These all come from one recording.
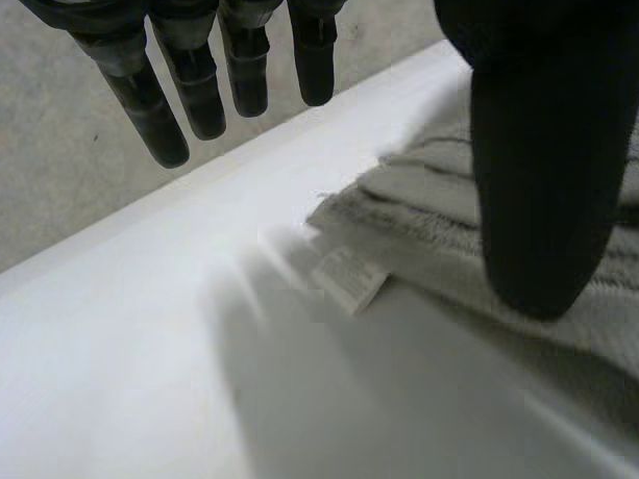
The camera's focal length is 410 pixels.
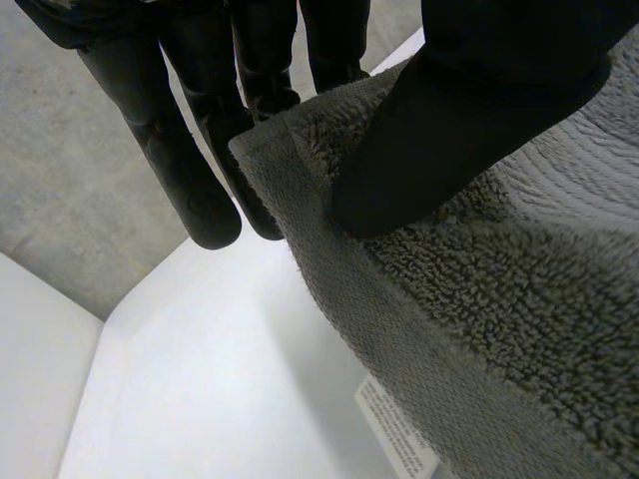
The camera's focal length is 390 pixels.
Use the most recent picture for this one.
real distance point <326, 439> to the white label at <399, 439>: 0.036 m
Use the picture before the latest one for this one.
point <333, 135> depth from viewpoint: 0.453 m
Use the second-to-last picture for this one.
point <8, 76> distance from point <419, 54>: 0.586 m
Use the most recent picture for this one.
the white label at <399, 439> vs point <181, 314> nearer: the white label at <399, 439>
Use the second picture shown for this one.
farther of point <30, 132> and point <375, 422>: point <30, 132>
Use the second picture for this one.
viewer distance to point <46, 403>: 0.359 m
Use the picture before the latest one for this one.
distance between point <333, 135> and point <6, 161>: 0.429 m
